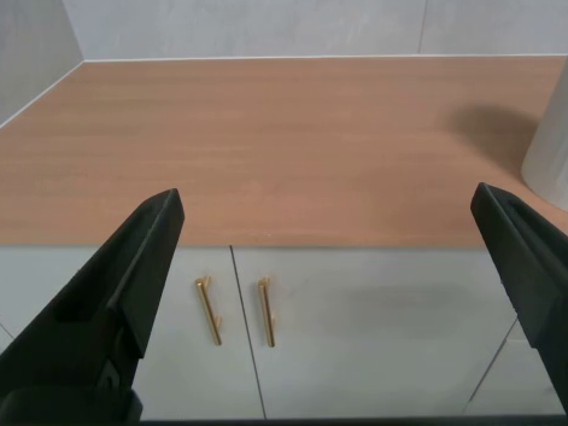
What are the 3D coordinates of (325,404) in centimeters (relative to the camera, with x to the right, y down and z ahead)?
(8.8, 40.8, 82.5)

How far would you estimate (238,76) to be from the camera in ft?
2.79

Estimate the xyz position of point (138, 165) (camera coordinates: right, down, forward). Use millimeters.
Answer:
(-211, -68, 581)

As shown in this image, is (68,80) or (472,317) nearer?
(472,317)

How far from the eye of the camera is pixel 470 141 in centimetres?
60.0

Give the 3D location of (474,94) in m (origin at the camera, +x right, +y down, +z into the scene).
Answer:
(0.370, -0.229, 0.747)

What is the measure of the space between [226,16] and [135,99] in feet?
0.95

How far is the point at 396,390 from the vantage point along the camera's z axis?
756 mm

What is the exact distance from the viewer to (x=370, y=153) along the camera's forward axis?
58.1 cm

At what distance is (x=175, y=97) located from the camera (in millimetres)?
778

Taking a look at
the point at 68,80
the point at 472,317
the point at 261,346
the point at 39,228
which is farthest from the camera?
the point at 68,80

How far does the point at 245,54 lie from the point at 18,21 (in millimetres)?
442

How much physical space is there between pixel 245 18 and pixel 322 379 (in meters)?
0.78

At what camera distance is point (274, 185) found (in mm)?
529

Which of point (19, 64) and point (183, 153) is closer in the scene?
point (183, 153)

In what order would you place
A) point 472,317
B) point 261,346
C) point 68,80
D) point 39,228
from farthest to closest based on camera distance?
point 68,80 → point 261,346 → point 472,317 → point 39,228

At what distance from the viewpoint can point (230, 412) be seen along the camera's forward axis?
2.866ft

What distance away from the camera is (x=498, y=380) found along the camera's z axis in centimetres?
71.3

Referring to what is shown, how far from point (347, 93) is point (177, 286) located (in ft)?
1.58

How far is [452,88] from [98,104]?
2.269 feet

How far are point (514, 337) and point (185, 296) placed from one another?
51.3 centimetres

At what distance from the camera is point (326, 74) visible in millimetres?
850
